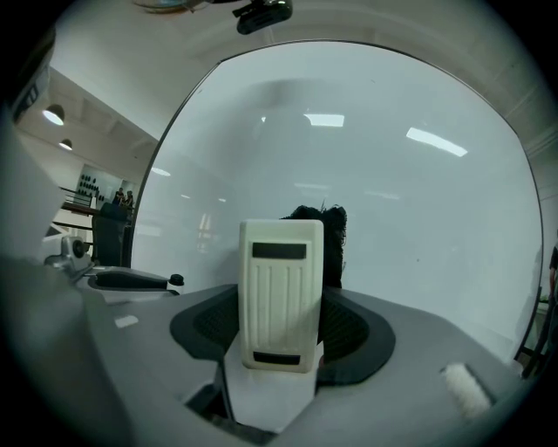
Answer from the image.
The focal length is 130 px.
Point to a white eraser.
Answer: (x=281, y=288)
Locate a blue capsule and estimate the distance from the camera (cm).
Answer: The camera can't see the blue capsule from here.
